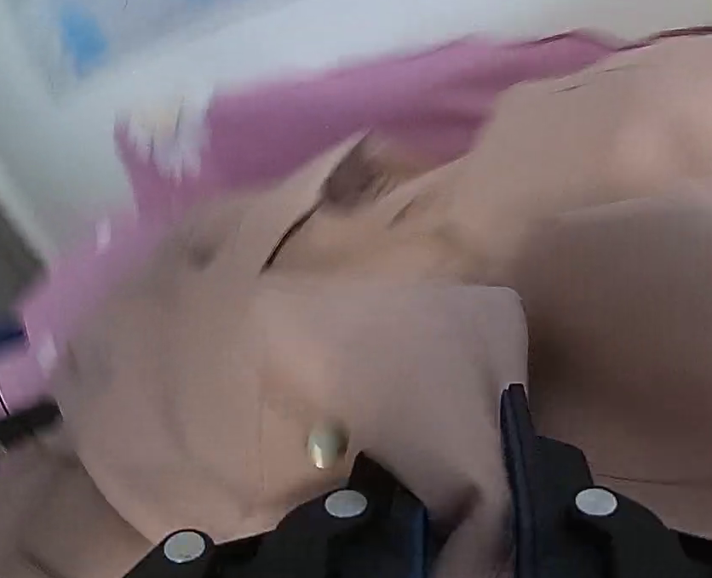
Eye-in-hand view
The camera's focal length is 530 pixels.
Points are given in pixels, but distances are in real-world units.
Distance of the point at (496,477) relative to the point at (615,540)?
~2.6 centimetres
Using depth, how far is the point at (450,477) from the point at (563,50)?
Around 27.3 centimetres, point to point.
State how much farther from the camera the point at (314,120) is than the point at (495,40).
11.6 centimetres behind.
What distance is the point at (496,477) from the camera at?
Somewhere near 8.6 centimetres.
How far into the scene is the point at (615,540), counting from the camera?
Somewhere near 6.3 centimetres.
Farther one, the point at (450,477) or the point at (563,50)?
The point at (563,50) is further away.
